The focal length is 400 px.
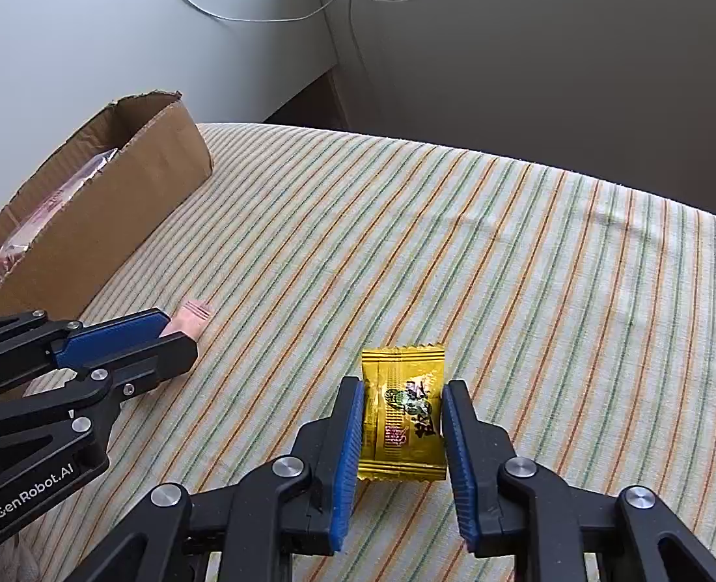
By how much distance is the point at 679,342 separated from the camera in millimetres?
116

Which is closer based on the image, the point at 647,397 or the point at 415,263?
the point at 647,397

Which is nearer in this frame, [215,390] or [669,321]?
[669,321]

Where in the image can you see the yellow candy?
(404,416)

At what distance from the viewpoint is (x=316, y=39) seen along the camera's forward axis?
60.4cm

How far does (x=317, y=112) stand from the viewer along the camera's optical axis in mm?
749

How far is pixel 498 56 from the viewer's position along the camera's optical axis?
0.483 m

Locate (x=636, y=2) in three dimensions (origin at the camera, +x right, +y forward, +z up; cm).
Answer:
(32.7, 30.1, 35.6)

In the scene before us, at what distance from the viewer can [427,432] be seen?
0.115m

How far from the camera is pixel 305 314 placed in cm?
17.3

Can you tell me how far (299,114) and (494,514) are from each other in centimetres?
79.2

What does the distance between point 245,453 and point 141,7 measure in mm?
511

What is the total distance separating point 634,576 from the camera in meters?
0.044

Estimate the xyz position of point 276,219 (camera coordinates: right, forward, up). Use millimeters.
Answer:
(-45, 215, 39)

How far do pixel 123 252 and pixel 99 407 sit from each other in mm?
151

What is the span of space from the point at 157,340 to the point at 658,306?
0.205 meters

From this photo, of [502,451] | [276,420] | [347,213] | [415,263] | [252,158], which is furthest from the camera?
[252,158]

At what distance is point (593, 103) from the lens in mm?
450
